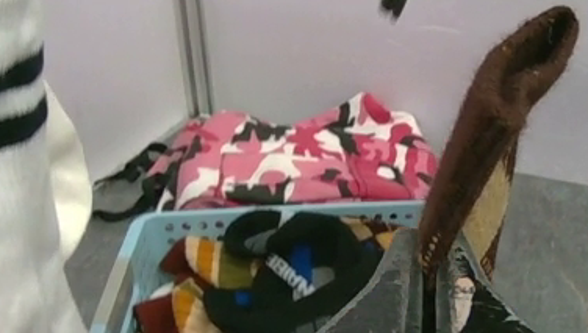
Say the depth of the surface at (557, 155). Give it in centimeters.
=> Somewhere near 83.7 cm.
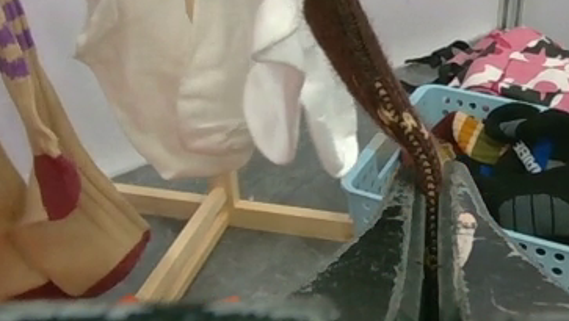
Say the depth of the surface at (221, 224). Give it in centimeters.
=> Somewhere near 66.8 cm.
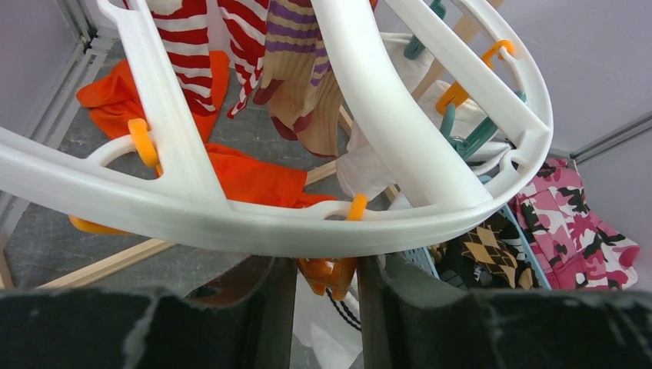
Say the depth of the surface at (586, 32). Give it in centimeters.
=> Somewhere near 58.0 cm.
